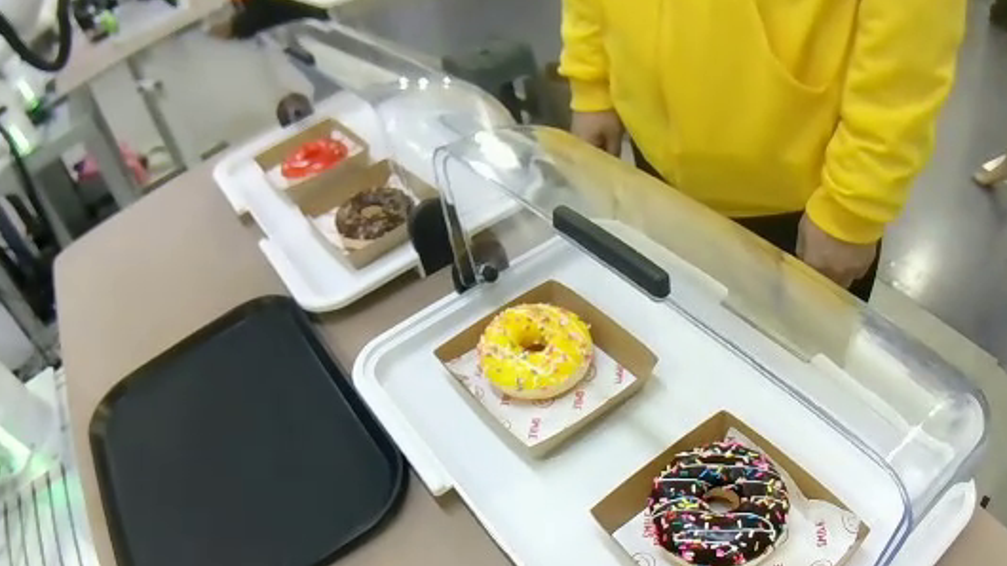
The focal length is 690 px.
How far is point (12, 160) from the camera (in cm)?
126.7
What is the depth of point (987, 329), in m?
1.457
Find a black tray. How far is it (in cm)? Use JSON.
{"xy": [242, 462], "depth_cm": 65.5}
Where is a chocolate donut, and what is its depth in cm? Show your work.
Location: (719, 502)
Edge pixels: (653, 524), (786, 491)
Size in pixels = sqrt((786 - 653)**2 + (524 - 491)**2) = 137 px
Real size ~ 9.2 cm
Distance = focal length * real size / size in pixels = 690 * 9.2 / 137 = 46.3 cm
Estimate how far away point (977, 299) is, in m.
1.523
